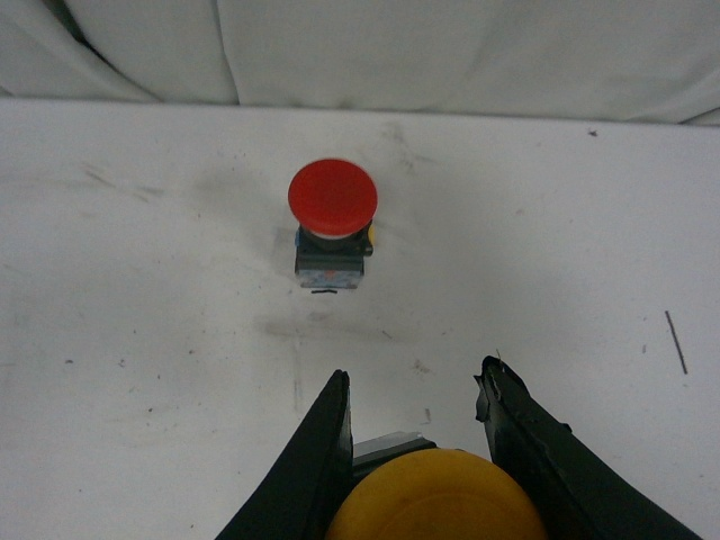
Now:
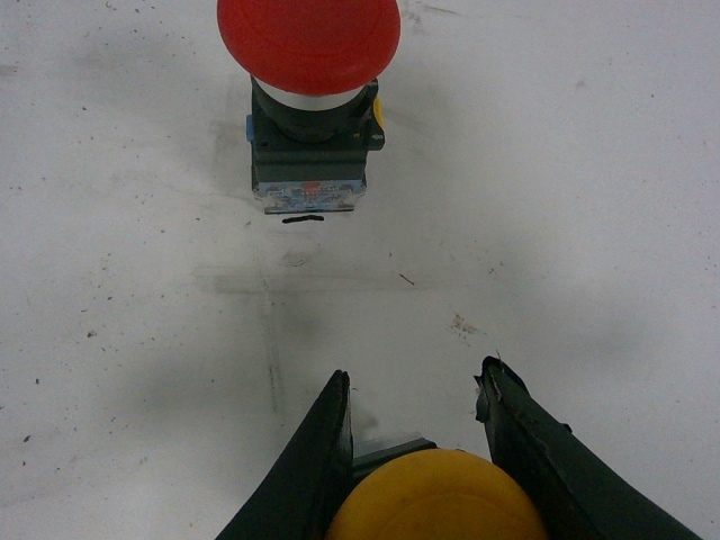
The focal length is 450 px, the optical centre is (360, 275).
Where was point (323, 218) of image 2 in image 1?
[336, 292]
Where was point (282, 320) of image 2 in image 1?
[306, 353]
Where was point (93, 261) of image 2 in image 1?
[196, 308]
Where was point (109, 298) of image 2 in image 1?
[203, 331]
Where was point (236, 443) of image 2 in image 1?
[270, 426]
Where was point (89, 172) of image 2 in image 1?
[198, 254]
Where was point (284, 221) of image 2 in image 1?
[312, 292]
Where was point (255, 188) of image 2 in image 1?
[296, 272]
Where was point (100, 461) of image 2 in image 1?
[190, 428]
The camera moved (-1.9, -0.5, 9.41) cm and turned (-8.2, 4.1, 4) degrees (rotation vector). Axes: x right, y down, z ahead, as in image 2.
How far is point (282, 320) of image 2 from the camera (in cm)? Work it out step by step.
Match in image 1: (306, 353)
Lens distortion: small
Without the rotation = (306, 353) rotated by (8.2, -4.1, -4) degrees = (277, 293)
Shift in y = 293 − 320 = -27 px
Pixels from centre = 293 − 275 = 18 px
Depth = (focal length × move down − pixels from centre × move ahead) ÷ shift = (450 × (-0.5) − 18 × 9.41) ÷ (-27) = (-225 − 169.38) ÷ (-27) = -394.38 ÷ (-27) = 14.6 cm
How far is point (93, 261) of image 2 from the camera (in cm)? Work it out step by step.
Match in image 1: (196, 308)
Lens distortion: small
Without the rotation = (196, 308) rotated by (8.2, -4.1, -4) degrees = (159, 256)
Shift in x = 159 − 93 = 66 px
Pixels from centre = 159 − 360 = -201 px
Depth = (focal length × move right − pixels from centre × move ahead) ÷ shift = (450 × (-1.9) − (-201) × 9.41) ÷ 66 = (-855 − (-1891.41)) ÷ 66 = 1036.41 ÷ 66 = 15.7 cm
